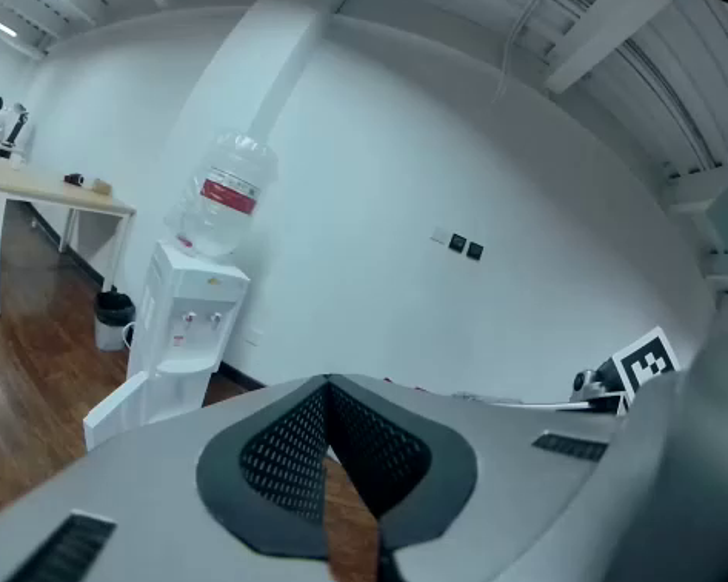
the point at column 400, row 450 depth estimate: 2.8 inches
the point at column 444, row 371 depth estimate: 55.2 inches
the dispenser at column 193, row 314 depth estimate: 24.9 inches
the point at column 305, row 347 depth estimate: 53.1 inches
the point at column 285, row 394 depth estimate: 3.6 inches
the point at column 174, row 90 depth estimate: 38.5 inches
